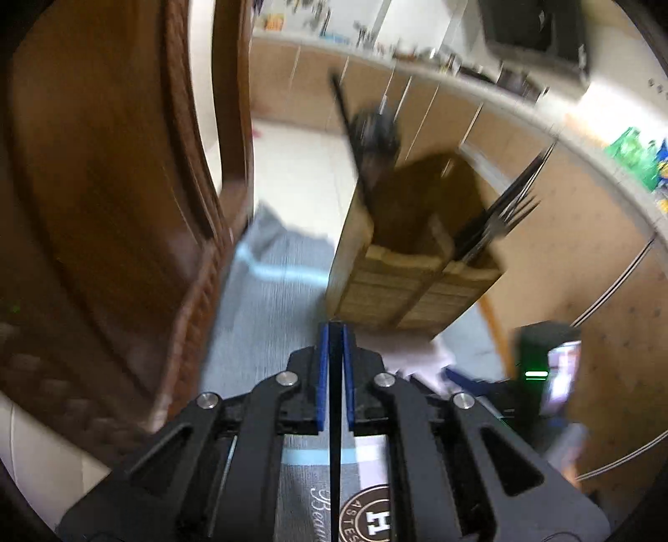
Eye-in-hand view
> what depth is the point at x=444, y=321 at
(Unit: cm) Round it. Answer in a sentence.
Measured from the camera, the point at x=444, y=321 is 28 cm away.
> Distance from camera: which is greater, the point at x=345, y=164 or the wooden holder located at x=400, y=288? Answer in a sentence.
Between the point at x=345, y=164 and the wooden holder located at x=400, y=288, the object deeper in the scene is the point at x=345, y=164.
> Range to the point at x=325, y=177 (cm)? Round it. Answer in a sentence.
The depth of the point at x=325, y=177 is 140 cm.
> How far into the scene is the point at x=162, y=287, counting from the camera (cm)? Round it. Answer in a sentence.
The z-distance from the camera to the point at x=162, y=287 is 11 cm.
